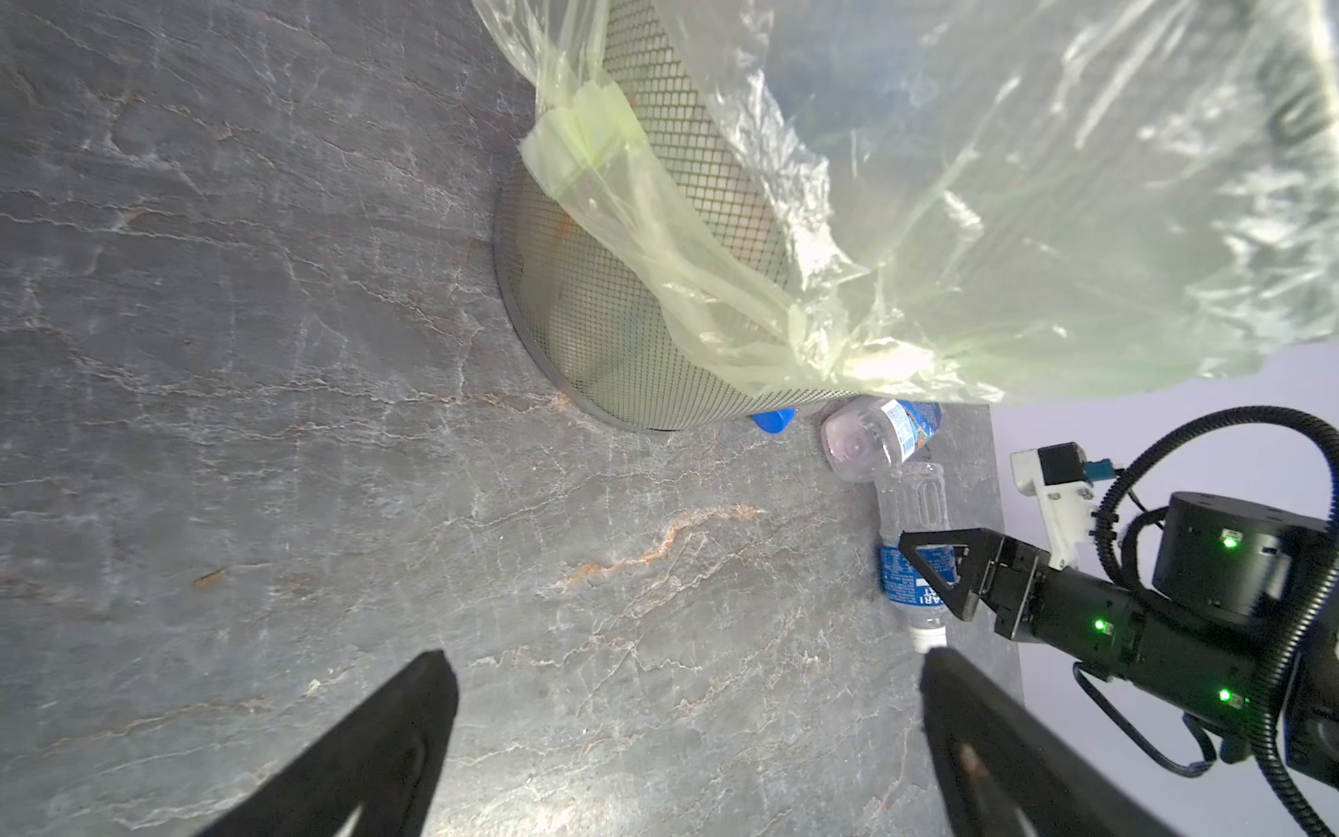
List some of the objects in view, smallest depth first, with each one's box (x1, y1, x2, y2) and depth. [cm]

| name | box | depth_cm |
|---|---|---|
| clear plastic bag | [476, 0, 1339, 402] | 9.0 |
| metal mesh trash can | [494, 0, 847, 430] | 22.9 |
| blue plastic cap | [752, 409, 796, 435] | 36.9 |
| clear plastic bottle | [821, 396, 941, 482] | 40.6 |

